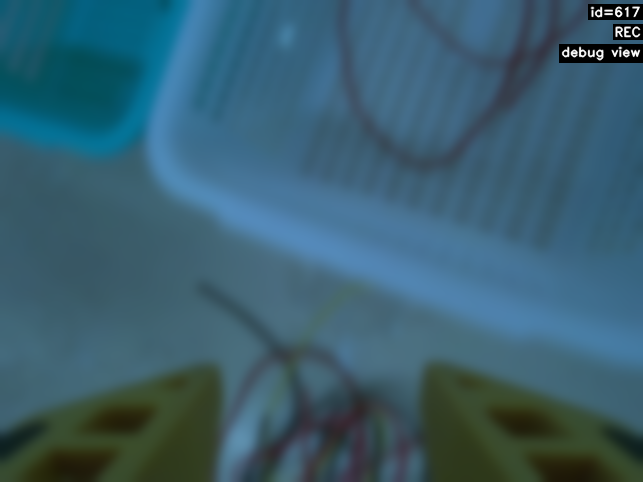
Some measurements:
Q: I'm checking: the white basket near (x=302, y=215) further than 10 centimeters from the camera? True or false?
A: True.
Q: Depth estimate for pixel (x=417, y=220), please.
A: 25.9 centimeters.
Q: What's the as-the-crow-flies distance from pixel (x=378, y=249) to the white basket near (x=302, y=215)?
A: 3.8 centimeters.
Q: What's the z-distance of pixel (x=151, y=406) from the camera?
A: 7.2 centimeters.
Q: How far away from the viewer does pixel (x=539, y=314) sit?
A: 14.4 centimeters.
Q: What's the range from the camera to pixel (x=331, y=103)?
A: 28.6 centimeters.
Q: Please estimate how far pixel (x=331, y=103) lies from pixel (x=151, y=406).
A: 25.3 centimeters.
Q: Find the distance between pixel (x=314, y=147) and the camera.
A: 28.6 centimeters.
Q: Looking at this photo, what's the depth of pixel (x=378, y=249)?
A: 16.6 centimeters.
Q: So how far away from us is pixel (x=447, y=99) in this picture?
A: 26.2 centimeters.
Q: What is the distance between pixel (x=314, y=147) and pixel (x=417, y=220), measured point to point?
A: 9.1 centimeters.
